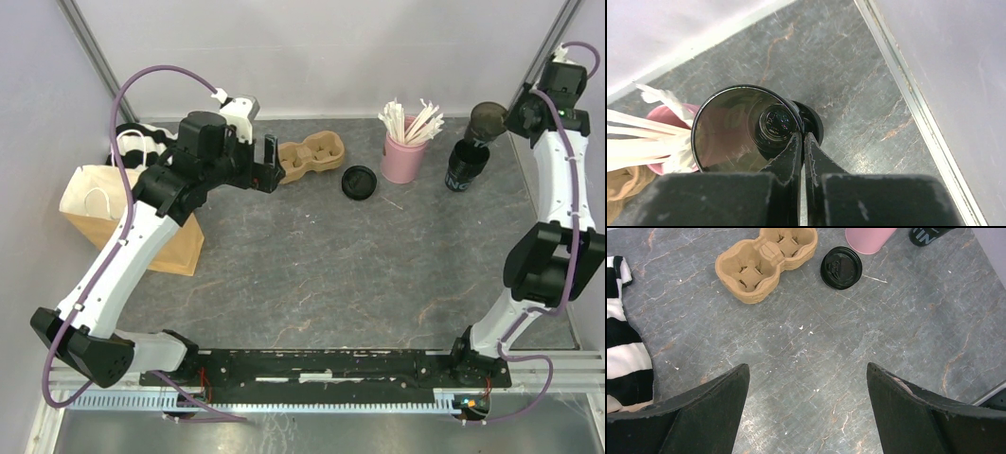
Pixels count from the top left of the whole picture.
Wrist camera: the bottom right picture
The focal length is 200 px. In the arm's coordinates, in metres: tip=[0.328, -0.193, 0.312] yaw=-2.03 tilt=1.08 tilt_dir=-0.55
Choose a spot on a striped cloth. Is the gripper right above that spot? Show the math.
Striped cloth: at (623, 350)
Where the gripper would land: (785, 376)
Offset right in the image: about -0.290 m
Offset up in the image: about 0.045 m
Image right, in the arm's axes = (cos(yaw), sin(yaw)) = (cos(-2.03), sin(-2.03)) = (-0.443, -0.896)
Image up, in the arm's axes = (-sin(yaw), cos(yaw)) = (0.896, -0.443)
Move = offset right * image right + offset up * image up = -0.290 * (-0.443, -0.896) + 0.045 * (0.896, -0.443) = (0.169, 0.240) m
Target = tip + move = (0.328, -0.193) + (0.169, 0.240) = (0.497, 0.047) m
Length of the move = sqrt(0.169^2 + 0.240^2) = 0.294 m
Lined up (within 0.02 m)? 0.294 >= 0.02, so no
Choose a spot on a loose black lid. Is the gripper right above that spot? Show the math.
Loose black lid: at (841, 267)
Where the gripper would land: (785, 376)
Offset right in the image: about 0.123 m
Offset up in the image: about 0.246 m
Image right, in the arm's axes = (cos(yaw), sin(yaw)) = (cos(-2.03), sin(-2.03)) = (-0.443, -0.896)
Image up, in the arm's axes = (-sin(yaw), cos(yaw)) = (0.896, -0.443)
Move = offset right * image right + offset up * image up = 0.123 * (-0.443, -0.896) + 0.246 * (0.896, -0.443) = (0.166, -0.219) m
Target = tip + move = (0.328, -0.193) + (0.166, -0.219) = (0.494, -0.412) m
Length of the move = sqrt(0.166^2 + (-0.219)^2) = 0.275 m
Lined up (within 0.02 m)? 0.275 >= 0.02, so no
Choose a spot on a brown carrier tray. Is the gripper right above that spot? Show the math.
Brown carrier tray: at (730, 271)
Where the gripper would land: (785, 376)
Offset right in the image: about -0.116 m
Offset up in the image: about 0.206 m
Image right, in the arm's axes = (cos(yaw), sin(yaw)) = (cos(-2.03), sin(-2.03)) = (-0.443, -0.896)
Image up, in the arm's axes = (-sin(yaw), cos(yaw)) = (0.896, -0.443)
Move = offset right * image right + offset up * image up = -0.116 * (-0.443, -0.896) + 0.206 * (0.896, -0.443) = (0.236, 0.013) m
Target = tip + move = (0.328, -0.193) + (0.236, 0.013) = (0.564, -0.180) m
Length of the move = sqrt(0.236^2 + 0.013^2) = 0.236 m
Lined up (within 0.02 m)? 0.236 >= 0.02, so no
